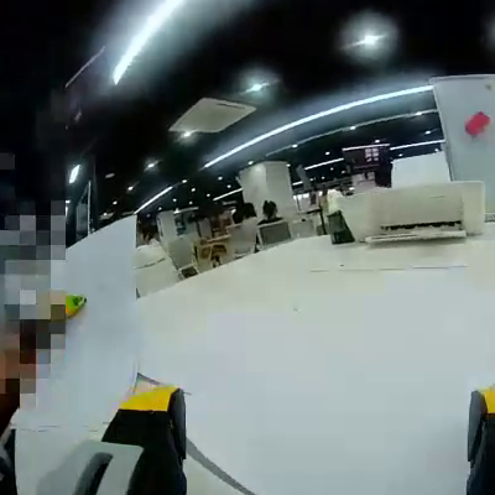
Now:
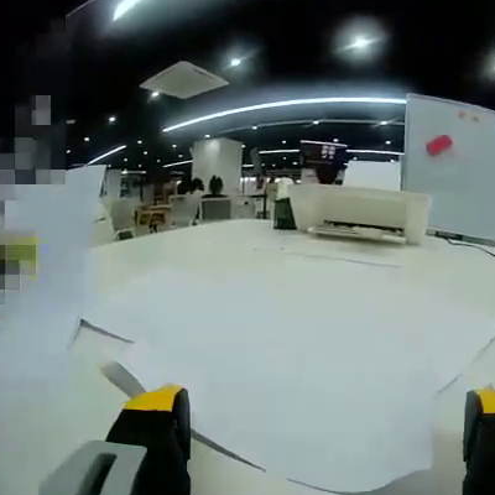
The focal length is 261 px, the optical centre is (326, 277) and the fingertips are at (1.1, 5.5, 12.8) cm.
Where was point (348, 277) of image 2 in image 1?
[410, 289]
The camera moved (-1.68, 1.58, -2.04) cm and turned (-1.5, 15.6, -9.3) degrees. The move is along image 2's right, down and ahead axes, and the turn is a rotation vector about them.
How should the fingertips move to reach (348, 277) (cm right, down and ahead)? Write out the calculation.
In image 1: (410, 289)
Lens distortion: too large to triangulate
Depth ≈ 37.1 cm
Right of the camera = (x − centre x) × depth / focal length = (348 − 326) × 37.1 / 261 = 3.1 cm
Down from the camera = (y − centre y) × depth / focal length = (277 − 277) × 37.1 / 261 = 0.0 cm
From the fingertips = (right, down, depth) − fingertips = (3.1, 0.0, 37.1) − (1.1, 5.5, 12.8) = (2.0, -5.5, 24.3) cm
Between the fingers? no
